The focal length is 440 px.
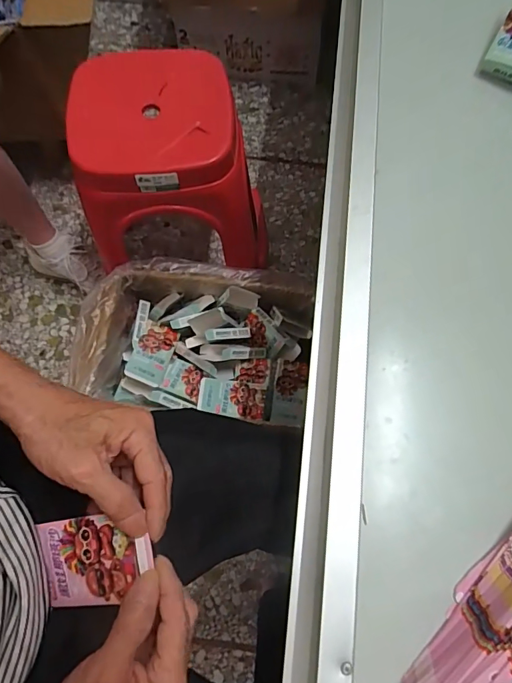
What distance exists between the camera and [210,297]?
895 mm

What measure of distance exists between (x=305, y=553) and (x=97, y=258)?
3.144ft

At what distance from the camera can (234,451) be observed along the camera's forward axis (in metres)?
0.45

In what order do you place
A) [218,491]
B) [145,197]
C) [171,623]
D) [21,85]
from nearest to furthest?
[171,623]
[218,491]
[145,197]
[21,85]

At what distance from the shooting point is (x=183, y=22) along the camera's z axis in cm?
132.3

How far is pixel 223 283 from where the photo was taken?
0.86 meters

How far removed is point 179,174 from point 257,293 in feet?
0.81

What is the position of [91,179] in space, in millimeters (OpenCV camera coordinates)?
(-262, -254, 732)

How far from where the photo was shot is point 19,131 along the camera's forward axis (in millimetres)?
1130

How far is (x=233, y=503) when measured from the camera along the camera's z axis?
1.418 ft

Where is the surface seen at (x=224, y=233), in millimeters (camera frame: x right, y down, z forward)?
(-59, -201, 848)

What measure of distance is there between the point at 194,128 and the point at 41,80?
494 millimetres

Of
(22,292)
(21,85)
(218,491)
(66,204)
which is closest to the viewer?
(218,491)

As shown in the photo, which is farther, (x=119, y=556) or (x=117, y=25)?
(x=117, y=25)

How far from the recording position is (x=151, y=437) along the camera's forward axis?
0.33m

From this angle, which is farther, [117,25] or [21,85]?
[117,25]

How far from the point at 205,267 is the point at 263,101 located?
2.753 feet

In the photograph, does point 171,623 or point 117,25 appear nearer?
point 171,623

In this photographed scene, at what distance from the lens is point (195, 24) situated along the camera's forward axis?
1.30m

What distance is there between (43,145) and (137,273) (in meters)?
0.57

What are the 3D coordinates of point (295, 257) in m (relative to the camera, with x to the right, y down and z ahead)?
(0.111, -0.228, 1.222)

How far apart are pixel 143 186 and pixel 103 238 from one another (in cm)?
14.9

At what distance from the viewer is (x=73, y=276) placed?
1.09 metres
